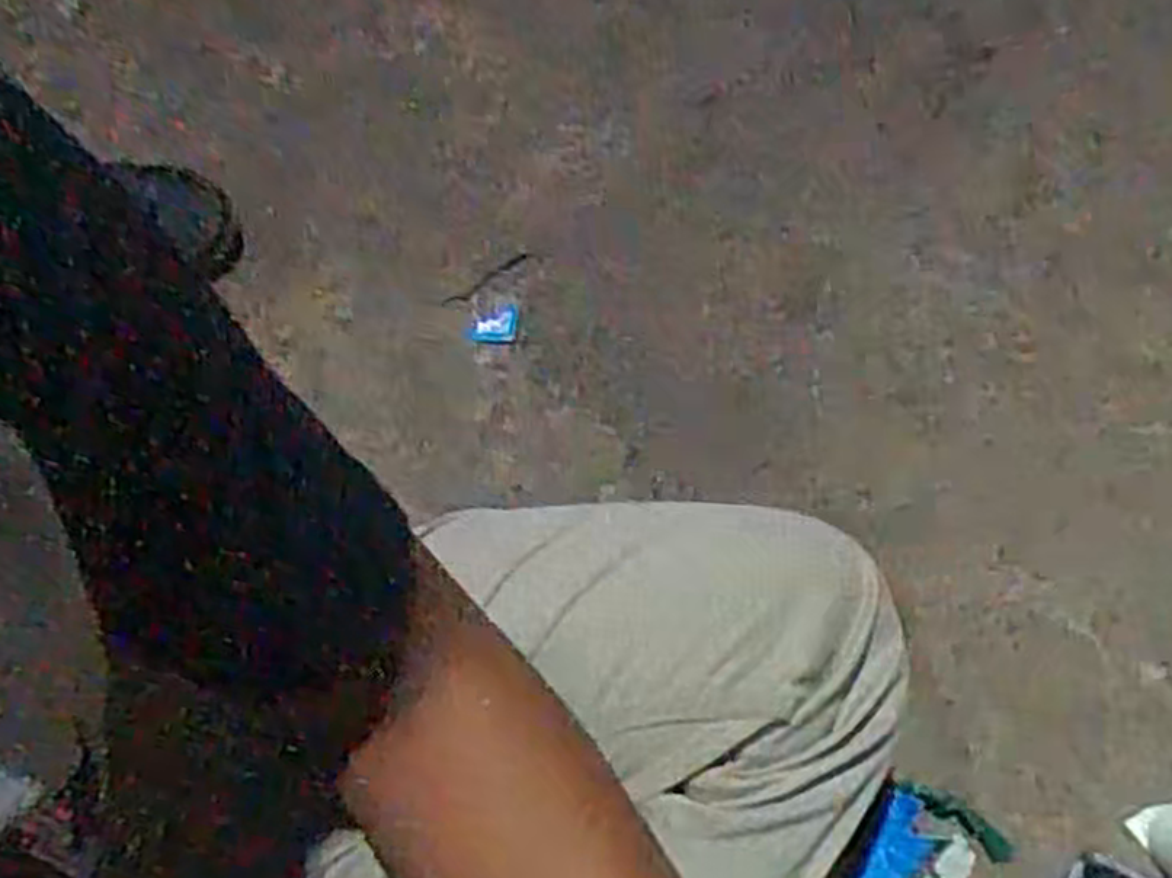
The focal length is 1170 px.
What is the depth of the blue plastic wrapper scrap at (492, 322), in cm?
77.2
